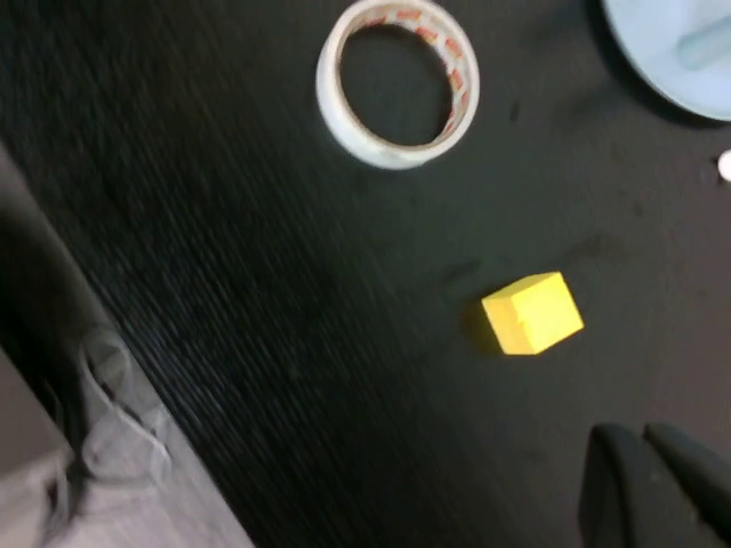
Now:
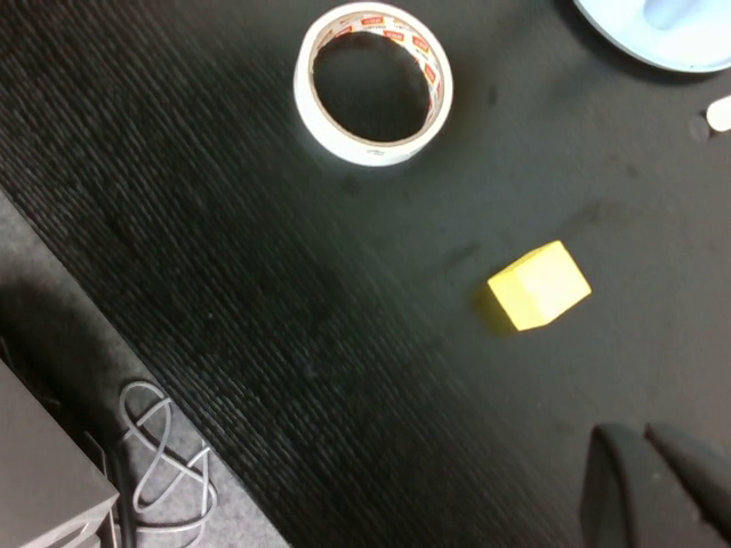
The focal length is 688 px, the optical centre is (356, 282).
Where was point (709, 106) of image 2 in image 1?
[722, 154]
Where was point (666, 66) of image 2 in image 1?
[687, 108]
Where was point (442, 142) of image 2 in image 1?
[458, 152]
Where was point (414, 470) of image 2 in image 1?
[383, 483]
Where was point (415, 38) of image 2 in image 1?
[448, 40]
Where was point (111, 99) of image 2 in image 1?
[125, 57]
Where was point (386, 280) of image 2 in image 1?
[383, 287]
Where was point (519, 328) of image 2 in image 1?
[507, 352]
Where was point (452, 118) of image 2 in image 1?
[472, 129]
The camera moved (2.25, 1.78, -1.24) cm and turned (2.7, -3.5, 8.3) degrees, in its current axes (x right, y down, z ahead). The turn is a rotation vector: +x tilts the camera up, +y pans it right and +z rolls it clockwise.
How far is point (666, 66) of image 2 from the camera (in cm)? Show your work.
Match in image 1: (687, 108)
Lens distortion: small
Corrected for the turn = (687, 108) rotated by (-2.7, 3.5, -8.3) degrees = (708, 88)
Disparity in x = 708 - 666 = 42 px
Pixels from centre = 708 - 356 = 352 px
Depth = (focal length * move right - pixels from centre * move ahead) / disparity = (688 * 2.25 - 352 * (-1.24)) / 42 = (1548 - (-436.48)) / 42 = 1984.48 / 42 = 47.2 cm
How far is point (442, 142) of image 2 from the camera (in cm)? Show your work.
Match in image 1: (458, 152)
Lens distortion: small
Corrected for the turn = (458, 152) rotated by (-2.7, 3.5, -8.3) degrees = (483, 168)
Disparity in x = 483 - 442 = 41 px
Pixels from centre = 483 - 356 = 127 px
Depth = (focal length * move right - pixels from centre * move ahead) / disparity = (688 * 2.25 - 127 * (-1.24)) / 41 = (1548 - (-157.48)) / 41 = 1705.48 / 41 = 41.6 cm
